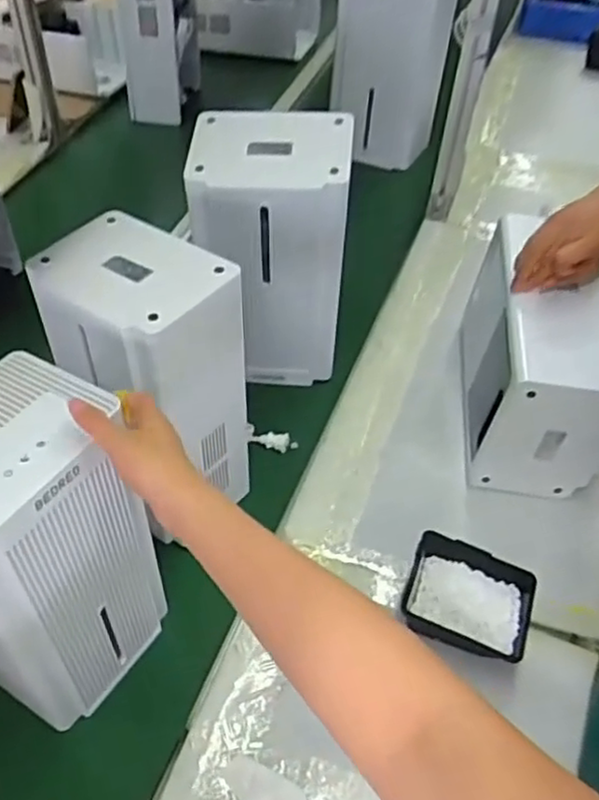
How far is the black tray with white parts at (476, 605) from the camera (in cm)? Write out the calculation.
Edges: (408, 576), (530, 619)
True span ≈ 14.9 cm
Apparent span = √((530 - 408)² + (619 - 576)²) = 129 px
Focal length ≈ 690 px
Distance = focal length × true span / apparent span = 690 × 14.9 / 129 = 79.7 cm
